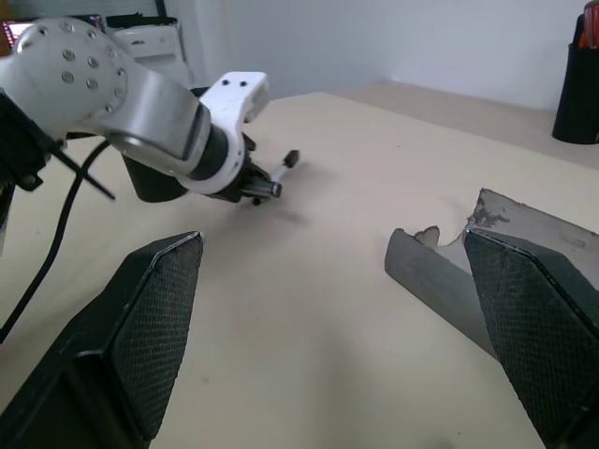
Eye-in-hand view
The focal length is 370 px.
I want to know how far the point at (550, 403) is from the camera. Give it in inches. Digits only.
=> 2.6
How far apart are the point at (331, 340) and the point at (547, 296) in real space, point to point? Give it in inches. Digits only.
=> 6.9
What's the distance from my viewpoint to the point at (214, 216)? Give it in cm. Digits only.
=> 37.1
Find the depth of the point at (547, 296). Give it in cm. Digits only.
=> 6.7
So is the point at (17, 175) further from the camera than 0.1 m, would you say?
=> Yes.
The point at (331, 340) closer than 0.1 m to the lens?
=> No.
